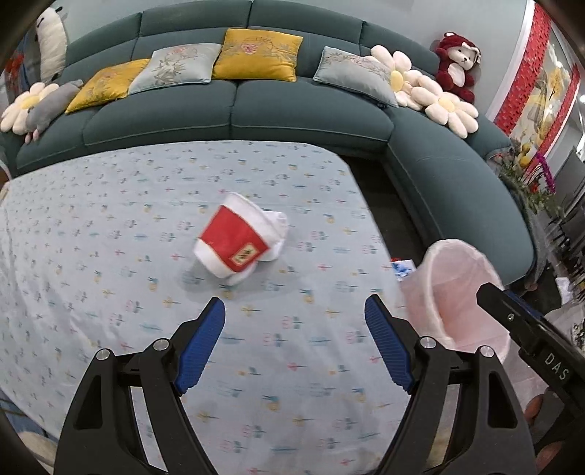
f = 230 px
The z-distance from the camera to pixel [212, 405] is 16.8 cm.
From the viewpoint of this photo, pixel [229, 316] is 23.1 cm away.
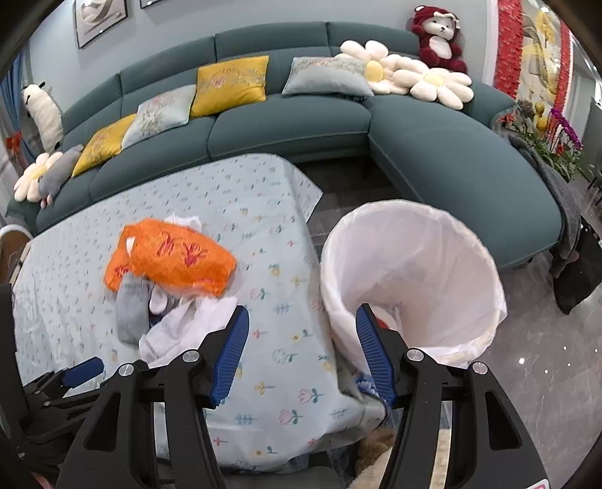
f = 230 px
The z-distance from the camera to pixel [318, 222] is 96.7 cm.
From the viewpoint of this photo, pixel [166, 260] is 24.0 cm away.
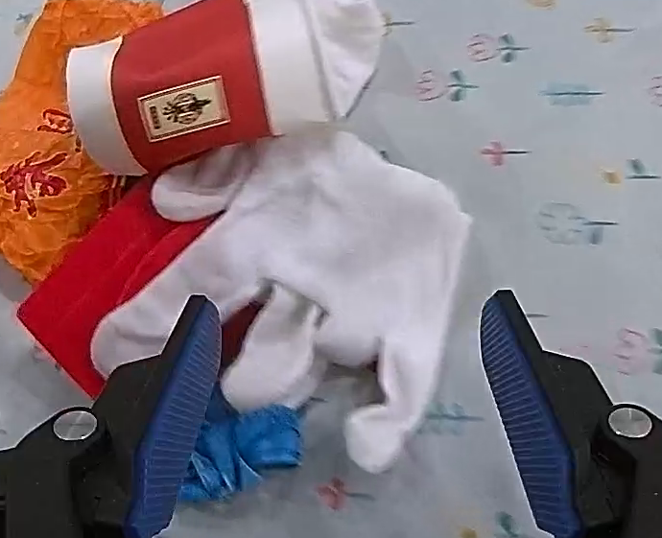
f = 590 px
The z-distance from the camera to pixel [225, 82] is 16.4 cm.
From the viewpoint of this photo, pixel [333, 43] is 22.2 cm away.
